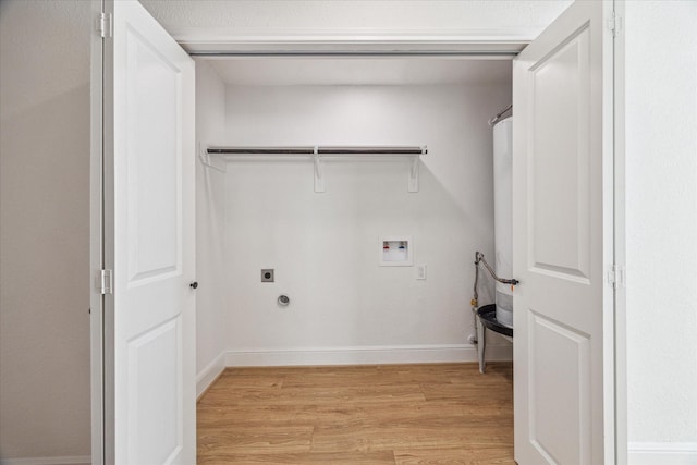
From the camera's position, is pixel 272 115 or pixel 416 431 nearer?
pixel 416 431

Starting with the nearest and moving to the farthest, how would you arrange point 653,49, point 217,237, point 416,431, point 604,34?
point 604,34, point 653,49, point 416,431, point 217,237

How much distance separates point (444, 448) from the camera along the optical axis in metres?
1.98

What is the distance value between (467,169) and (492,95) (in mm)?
659

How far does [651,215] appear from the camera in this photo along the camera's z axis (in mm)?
1736

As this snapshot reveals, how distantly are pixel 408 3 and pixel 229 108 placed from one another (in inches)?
74.7

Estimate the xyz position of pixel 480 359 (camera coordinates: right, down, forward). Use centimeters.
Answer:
(102, 98, 294)

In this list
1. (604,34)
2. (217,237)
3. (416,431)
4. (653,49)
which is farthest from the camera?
(217,237)

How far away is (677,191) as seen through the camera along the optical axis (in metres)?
1.72

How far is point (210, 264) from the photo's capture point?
2.82 m

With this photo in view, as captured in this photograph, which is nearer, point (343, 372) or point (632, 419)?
point (632, 419)

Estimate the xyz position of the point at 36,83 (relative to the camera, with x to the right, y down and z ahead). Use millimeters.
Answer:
(-1422, -680, 1736)

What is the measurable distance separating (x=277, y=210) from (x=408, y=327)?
147 cm

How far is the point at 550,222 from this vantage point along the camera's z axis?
1.54 meters

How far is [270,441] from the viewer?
2.05m

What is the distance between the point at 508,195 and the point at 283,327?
2.01 m

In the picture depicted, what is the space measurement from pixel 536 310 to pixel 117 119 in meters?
1.76

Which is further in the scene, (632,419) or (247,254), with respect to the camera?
(247,254)

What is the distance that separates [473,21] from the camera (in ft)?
5.68

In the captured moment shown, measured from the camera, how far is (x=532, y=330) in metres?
1.70

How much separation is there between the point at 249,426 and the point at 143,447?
0.92m

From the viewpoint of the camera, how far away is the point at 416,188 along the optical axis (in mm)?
3160

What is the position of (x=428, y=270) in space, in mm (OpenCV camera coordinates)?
(668, 318, 3182)
